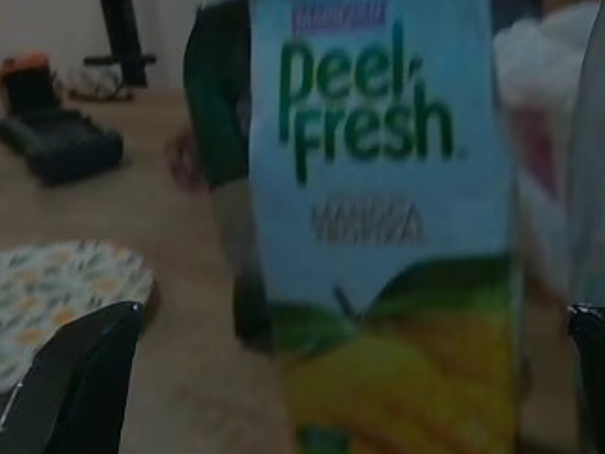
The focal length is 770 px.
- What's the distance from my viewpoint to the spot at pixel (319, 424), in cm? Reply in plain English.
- 25.2 cm, roughly.
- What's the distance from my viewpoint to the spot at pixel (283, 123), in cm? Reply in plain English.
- 22.0 cm, roughly.
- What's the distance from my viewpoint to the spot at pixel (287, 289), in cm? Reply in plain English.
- 23.4 cm, roughly.
